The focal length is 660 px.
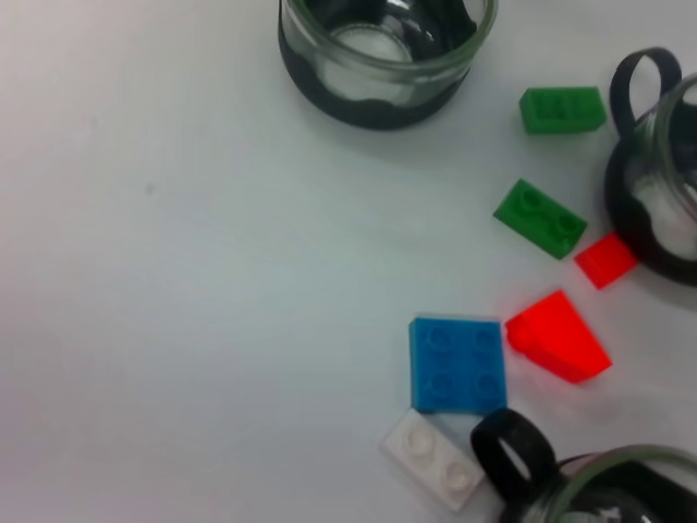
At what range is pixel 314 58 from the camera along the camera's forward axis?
0.225 meters

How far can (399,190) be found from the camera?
251 mm

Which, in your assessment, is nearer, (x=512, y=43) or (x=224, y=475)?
(x=224, y=475)

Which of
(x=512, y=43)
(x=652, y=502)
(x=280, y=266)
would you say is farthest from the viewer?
(x=512, y=43)

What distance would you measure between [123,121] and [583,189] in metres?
0.179

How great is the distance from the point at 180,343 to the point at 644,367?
16.5 cm

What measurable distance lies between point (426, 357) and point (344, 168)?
7.8cm

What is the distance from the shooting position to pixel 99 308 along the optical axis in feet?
0.706

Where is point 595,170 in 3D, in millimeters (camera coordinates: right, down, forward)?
(98, -38, 271)

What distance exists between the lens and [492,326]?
0.765 feet

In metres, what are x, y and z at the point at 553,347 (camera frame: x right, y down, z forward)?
(0.069, 0.029, 0.230)

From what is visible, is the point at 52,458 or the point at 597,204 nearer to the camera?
the point at 52,458

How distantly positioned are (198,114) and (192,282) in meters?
0.066

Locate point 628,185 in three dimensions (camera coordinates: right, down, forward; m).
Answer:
(0.099, -0.028, 0.240)

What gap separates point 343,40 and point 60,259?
0.137m

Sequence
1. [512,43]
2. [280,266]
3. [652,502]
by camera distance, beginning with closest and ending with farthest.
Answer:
[652,502] → [280,266] → [512,43]

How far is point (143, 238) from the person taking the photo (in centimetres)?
22.6

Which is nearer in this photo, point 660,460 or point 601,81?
point 660,460

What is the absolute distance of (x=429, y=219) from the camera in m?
0.249

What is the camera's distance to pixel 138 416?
0.676ft

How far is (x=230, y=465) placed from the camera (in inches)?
8.10

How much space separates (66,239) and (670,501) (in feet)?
0.672

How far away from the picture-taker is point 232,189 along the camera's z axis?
239mm
